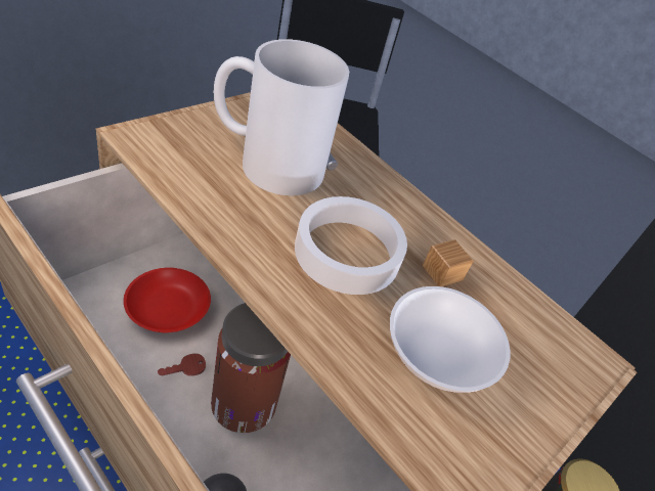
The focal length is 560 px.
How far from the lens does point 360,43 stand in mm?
2042

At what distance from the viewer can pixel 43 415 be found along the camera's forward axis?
420mm

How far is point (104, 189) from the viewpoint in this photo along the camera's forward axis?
56.1 centimetres

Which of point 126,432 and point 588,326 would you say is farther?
point 588,326

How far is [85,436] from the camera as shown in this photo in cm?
66.7

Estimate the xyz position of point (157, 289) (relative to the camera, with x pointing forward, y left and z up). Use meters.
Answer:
(0.612, 0.181, -0.047)

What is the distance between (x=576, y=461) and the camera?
0.637m

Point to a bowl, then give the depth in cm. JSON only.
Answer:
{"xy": [167, 300], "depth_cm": 60.5}

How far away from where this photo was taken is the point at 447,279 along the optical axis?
18.59 inches

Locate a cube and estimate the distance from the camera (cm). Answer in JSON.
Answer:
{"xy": [447, 263], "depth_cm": 46.1}

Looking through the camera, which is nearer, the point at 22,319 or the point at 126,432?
the point at 126,432

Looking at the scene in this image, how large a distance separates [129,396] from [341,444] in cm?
23.6

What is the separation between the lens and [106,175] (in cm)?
55.1

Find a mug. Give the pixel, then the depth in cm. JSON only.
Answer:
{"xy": [287, 114], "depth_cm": 46.1}

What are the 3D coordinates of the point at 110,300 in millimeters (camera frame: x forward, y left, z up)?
(596, 224, -57)

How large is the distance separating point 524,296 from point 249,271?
24.2cm

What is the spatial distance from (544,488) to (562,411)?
306mm

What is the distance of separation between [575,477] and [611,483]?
4.5 centimetres

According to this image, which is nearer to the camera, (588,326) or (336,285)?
(336,285)

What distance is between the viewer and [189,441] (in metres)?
0.508
